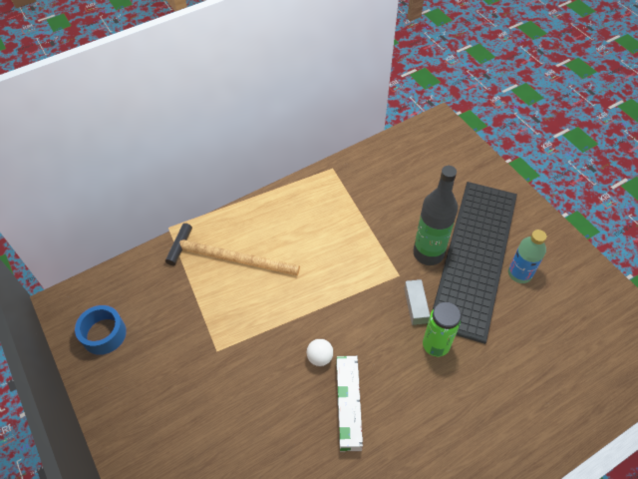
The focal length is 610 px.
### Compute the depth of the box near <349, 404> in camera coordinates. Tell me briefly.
About 1.23 m.

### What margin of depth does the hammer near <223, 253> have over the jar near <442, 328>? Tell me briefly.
0.23 m behind.

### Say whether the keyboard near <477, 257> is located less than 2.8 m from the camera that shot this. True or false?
true

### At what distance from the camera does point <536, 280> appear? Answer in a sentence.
I'd estimate 1.43 m.

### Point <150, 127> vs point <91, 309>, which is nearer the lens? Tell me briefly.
point <91, 309>

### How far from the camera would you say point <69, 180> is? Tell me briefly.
Roughly 1.59 m.

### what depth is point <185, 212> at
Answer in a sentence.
It's roughly 1.94 m from the lens.

